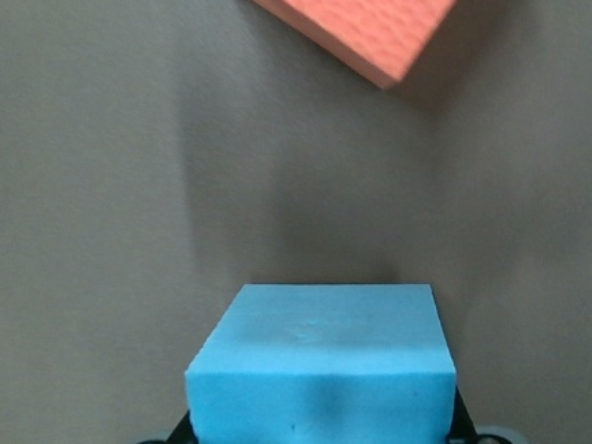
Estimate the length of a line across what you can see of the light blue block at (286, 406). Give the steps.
True span ≈ 5.8 cm
Opposite edges: (189, 406), (453, 406)
Apparent span = 453 − 189 = 264 px
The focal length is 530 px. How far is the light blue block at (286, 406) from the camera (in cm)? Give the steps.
Distance from the camera = focal length × true span / apparent span = 530 × 5.8 / 264 = 11.6 cm
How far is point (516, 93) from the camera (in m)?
0.168
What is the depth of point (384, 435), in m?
0.116
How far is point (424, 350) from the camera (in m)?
0.124
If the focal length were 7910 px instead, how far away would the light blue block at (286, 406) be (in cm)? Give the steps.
Distance from the camera = focal length × true span / apparent span = 7910 × 5.8 / 264 = 173.8 cm
